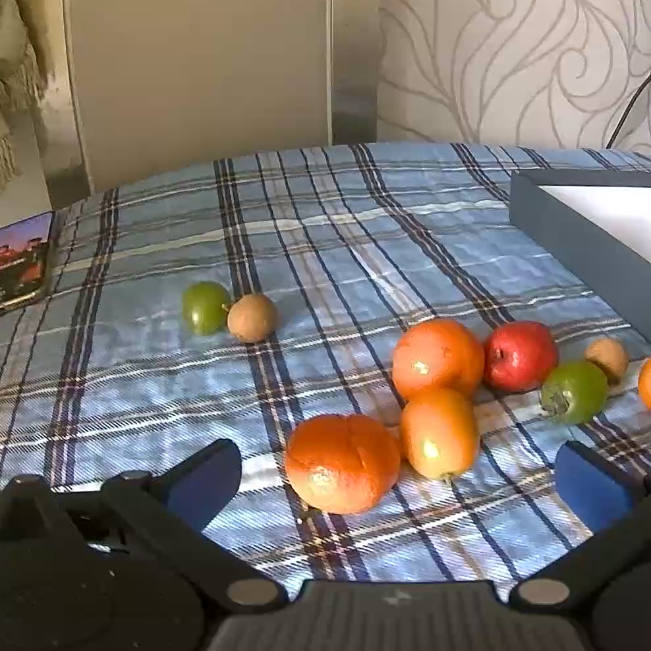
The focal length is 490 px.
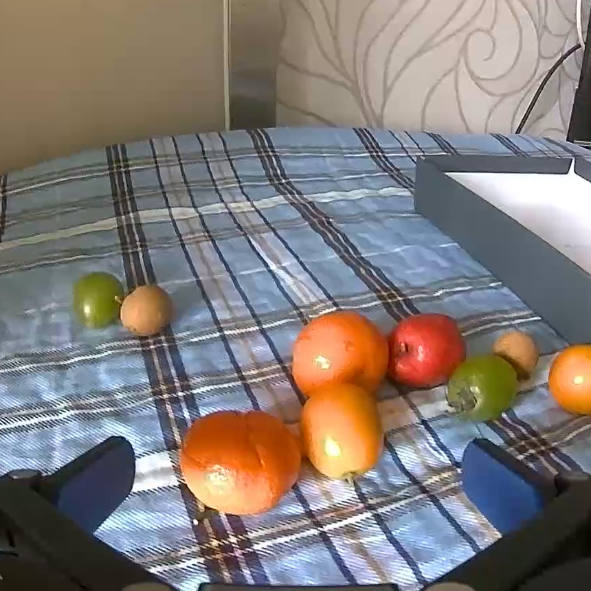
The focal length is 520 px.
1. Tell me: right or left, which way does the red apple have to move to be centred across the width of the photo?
left
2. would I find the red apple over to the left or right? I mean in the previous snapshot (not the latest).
right
